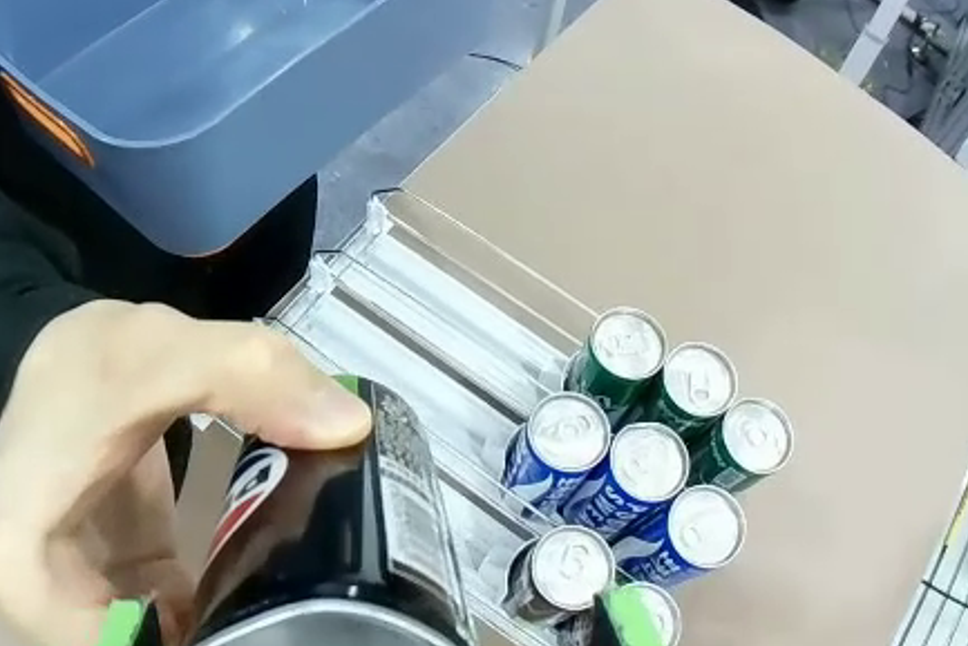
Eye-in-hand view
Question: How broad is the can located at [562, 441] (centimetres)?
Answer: 4.8 centimetres

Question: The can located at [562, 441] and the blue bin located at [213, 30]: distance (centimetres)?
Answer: 33.7 centimetres

